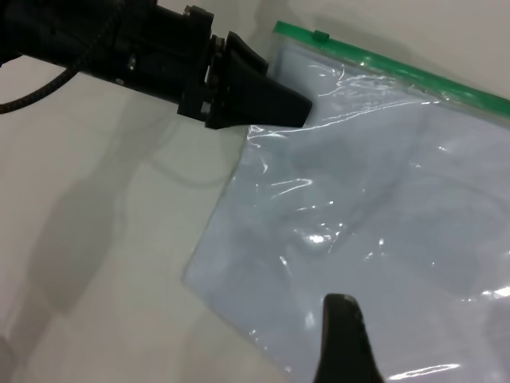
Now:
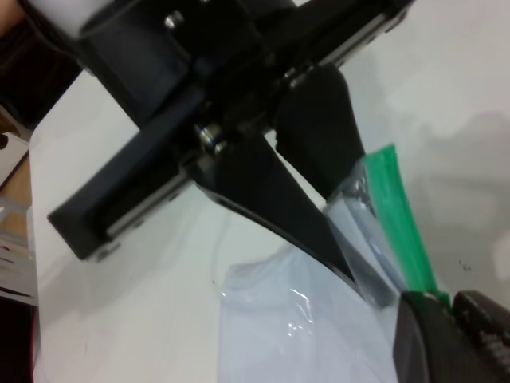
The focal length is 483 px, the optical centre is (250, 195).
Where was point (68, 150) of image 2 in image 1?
out of view
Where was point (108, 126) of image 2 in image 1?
[26, 178]
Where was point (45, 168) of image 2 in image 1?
out of view
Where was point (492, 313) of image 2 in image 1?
on the gripper
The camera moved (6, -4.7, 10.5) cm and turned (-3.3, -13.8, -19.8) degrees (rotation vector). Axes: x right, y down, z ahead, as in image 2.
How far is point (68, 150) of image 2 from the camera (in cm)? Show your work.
Same point in image 1: out of view, so can't triangulate
Depth by eye ≈ 58.6 cm
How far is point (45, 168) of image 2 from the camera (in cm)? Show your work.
Same point in image 1: out of view, so can't triangulate
Depth by eye ≈ 60.9 cm
